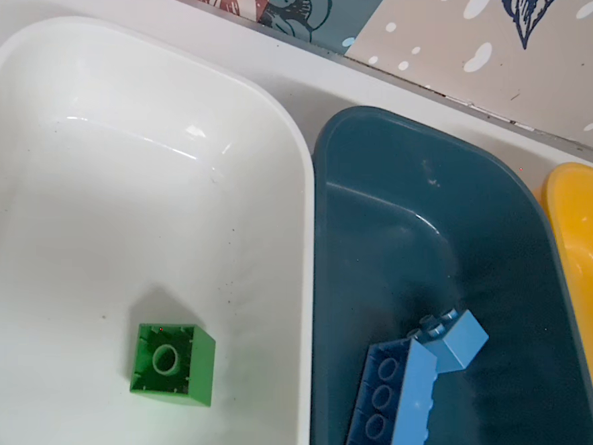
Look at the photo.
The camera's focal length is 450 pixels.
depth to the white container at (82,109) (cm): 24
distance the white container at (82,109) to the point at (353,371) (cm): 22
lens-to-point at (145,275) distance (cm): 24
